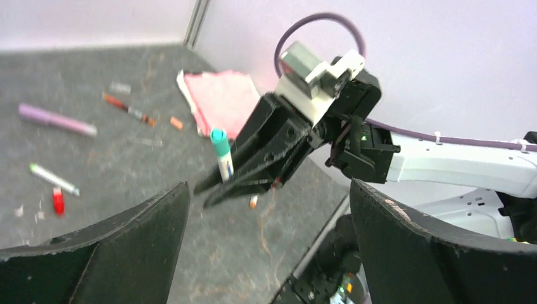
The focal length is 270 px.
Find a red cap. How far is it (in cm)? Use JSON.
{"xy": [56, 192], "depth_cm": 40.4}
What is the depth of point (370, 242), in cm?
11.6
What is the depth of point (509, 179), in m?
0.33
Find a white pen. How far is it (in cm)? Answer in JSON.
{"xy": [38, 170], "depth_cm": 42.1}
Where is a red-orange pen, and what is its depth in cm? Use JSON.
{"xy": [113, 101], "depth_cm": 58.6}
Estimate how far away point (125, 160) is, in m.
0.51
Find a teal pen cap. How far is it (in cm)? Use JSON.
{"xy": [218, 136], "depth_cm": 20.2}
